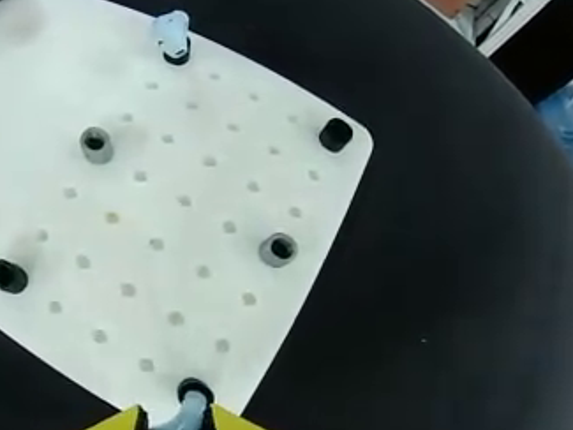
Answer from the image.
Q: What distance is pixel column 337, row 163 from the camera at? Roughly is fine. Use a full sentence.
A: The distance from the camera to pixel column 337, row 163 comes out to 0.17 m.
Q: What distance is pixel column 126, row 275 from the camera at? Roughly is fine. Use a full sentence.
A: The distance from the camera to pixel column 126, row 275 comes out to 0.12 m.
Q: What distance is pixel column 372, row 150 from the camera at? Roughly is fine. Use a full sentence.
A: The distance from the camera to pixel column 372, row 150 comes out to 0.18 m.
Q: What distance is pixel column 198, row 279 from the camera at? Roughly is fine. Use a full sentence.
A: The distance from the camera to pixel column 198, row 279 comes out to 0.13 m.
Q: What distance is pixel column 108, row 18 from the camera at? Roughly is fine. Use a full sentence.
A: The distance from the camera to pixel column 108, row 18 comes out to 0.16 m.
